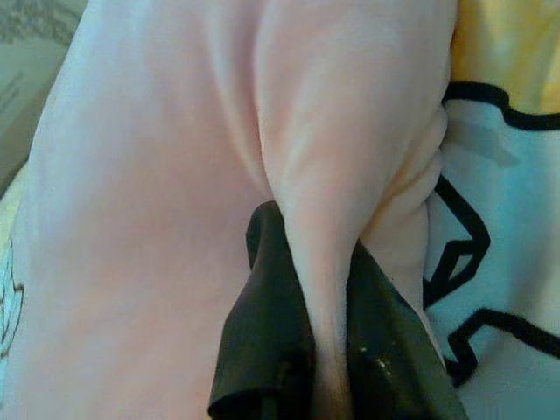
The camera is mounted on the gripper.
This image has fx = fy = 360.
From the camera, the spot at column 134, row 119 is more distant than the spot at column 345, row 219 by 49 mm.
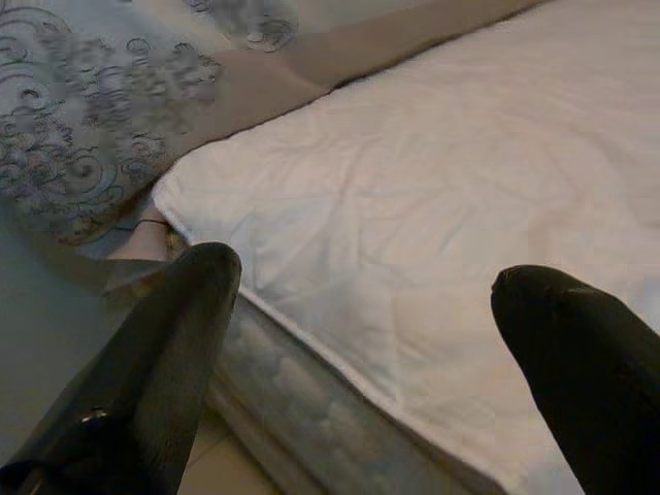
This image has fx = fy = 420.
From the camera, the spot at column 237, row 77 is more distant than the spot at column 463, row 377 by 270 mm.
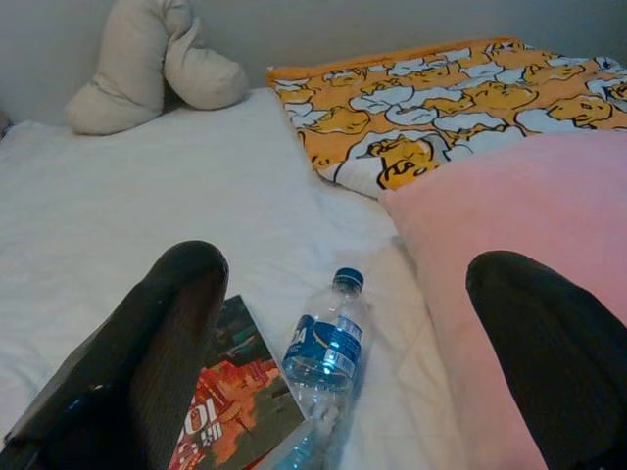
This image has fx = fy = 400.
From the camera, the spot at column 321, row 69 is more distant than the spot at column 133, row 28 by 210 mm.
